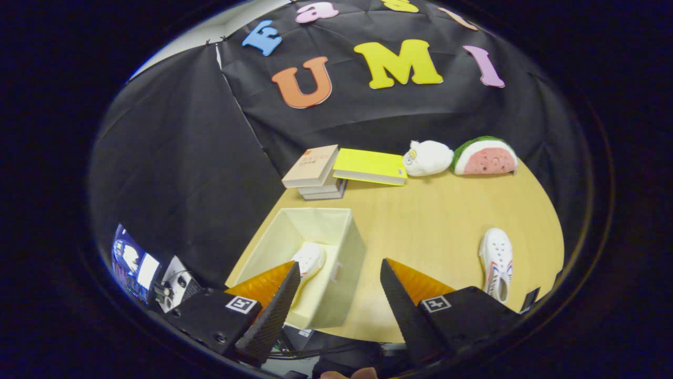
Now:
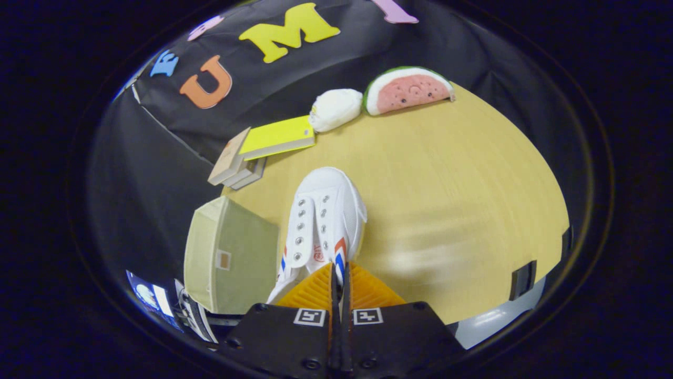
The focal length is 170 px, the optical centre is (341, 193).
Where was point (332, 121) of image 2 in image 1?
[428, 171]
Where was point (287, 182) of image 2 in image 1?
[375, 212]
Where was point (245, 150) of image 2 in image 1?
[338, 167]
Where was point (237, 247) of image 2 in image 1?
[342, 263]
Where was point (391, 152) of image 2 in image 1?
[471, 211]
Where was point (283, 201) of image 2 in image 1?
[372, 227]
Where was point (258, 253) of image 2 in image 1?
[350, 273]
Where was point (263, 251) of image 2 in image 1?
[352, 271]
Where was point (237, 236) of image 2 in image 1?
[345, 252]
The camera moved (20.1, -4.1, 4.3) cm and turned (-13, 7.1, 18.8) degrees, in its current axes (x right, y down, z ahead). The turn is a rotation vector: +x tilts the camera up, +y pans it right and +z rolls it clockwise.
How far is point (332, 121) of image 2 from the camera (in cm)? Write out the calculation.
In image 1: (428, 171)
Lens distortion: too large to triangulate
Depth by eye ≈ 48.4 cm
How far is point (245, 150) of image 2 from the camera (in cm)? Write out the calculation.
In image 1: (338, 167)
Lens distortion: too large to triangulate
Depth by eye ≈ 50.5 cm
